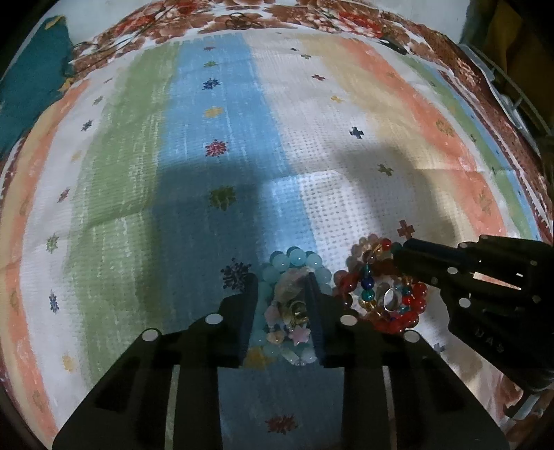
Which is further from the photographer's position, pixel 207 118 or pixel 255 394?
pixel 207 118

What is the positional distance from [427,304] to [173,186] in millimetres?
233

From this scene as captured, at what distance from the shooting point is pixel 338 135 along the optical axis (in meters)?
0.191

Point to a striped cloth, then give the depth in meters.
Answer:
[311, 138], 0.186 meters

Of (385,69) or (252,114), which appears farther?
(385,69)

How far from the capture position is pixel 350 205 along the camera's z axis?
162mm

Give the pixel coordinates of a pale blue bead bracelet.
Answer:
[294, 260]

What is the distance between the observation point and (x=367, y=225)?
0.158 metres

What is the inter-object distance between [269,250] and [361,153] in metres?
0.127

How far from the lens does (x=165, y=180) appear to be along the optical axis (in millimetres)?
158

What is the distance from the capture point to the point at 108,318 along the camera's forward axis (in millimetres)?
110

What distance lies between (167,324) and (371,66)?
465 mm

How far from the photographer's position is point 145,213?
14.5cm

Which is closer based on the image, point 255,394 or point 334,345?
point 334,345

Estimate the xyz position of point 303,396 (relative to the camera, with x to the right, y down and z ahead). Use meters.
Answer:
(0.016, 0.115, 0.113)

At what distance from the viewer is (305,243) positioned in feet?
0.488

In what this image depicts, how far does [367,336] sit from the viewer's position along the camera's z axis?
0.067 m

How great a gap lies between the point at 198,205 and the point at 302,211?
78 mm

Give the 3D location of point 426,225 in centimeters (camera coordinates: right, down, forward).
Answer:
(13.6, -0.3, 16.5)
